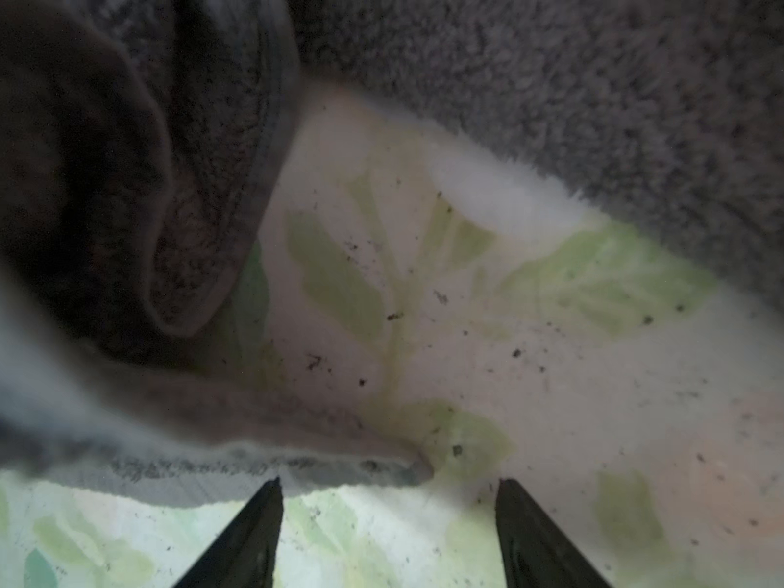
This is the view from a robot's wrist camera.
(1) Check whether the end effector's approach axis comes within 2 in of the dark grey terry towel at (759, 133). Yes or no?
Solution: no
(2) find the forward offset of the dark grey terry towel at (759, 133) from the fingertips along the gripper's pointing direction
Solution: 1.1 cm
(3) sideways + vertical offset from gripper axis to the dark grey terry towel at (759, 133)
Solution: right by 7.5 cm / up by 8.8 cm
